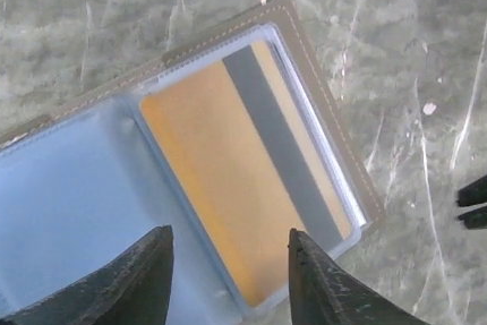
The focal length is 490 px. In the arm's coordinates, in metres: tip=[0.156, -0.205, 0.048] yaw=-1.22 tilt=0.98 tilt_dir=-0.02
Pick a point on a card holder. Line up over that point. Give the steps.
Card holder: pixel (199, 148)
Going straight down, the gripper lands at: (196, 229)
Gap right in the image ≈ 0.000 m
Gap up in the image ≈ 0.029 m
Image right, in the arm's axes = (cos(yaw), sin(yaw)) = (cos(-1.22), sin(-1.22)) = (0.344, -0.939)
Image up, in the arm's axes = (-sin(yaw), cos(yaw)) = (0.939, 0.344)
Move = gap right × image right + gap up × image up = 0.000 × (0.344, -0.939) + 0.029 × (0.939, 0.344) = (0.027, 0.010) m
New position = tip + move = (0.156, -0.205) + (0.027, 0.010) = (0.183, -0.195) m
Distance to move = √(0.027² + 0.010²) = 0.029 m
Lined up already (within 0.02 m)? 0.029 ≥ 0.02, so no
